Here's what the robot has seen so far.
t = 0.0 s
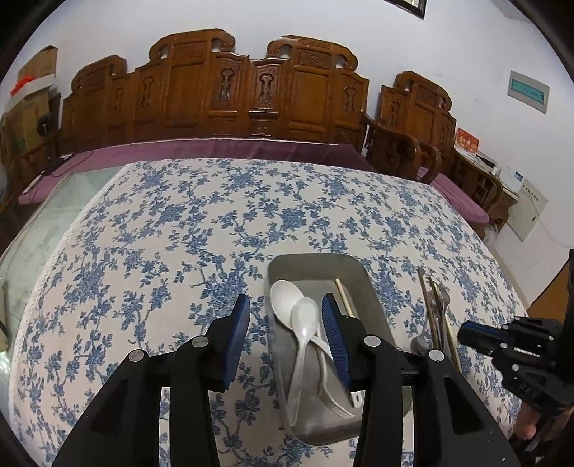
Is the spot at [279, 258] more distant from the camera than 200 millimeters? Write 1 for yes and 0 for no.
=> 1
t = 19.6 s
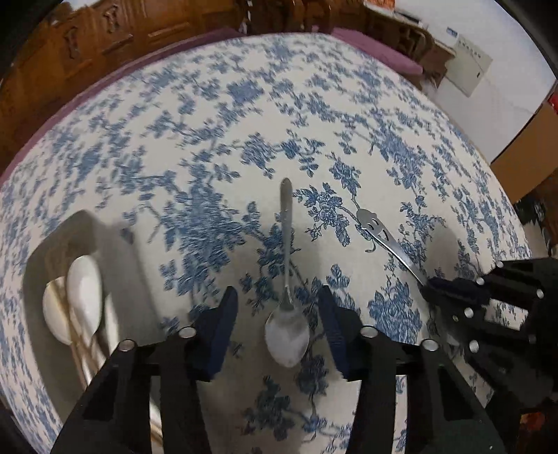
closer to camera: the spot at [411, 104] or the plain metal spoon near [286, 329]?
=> The plain metal spoon near [286, 329]
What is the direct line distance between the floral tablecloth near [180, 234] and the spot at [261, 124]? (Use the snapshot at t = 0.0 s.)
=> 973 millimeters
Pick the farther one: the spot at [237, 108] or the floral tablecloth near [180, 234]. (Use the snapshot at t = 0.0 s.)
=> The spot at [237, 108]
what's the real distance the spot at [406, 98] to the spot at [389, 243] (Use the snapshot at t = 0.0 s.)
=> 1281 millimeters
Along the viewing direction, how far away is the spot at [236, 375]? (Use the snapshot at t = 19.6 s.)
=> 124 millimeters
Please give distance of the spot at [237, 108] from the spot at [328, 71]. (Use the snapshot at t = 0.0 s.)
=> 562 millimeters
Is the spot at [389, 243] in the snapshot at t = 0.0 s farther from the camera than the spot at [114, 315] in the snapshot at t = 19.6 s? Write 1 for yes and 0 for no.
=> 1
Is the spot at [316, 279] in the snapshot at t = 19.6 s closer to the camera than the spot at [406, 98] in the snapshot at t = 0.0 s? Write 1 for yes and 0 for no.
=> 1
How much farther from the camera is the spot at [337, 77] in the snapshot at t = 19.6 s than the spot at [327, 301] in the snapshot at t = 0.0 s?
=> 153 millimeters
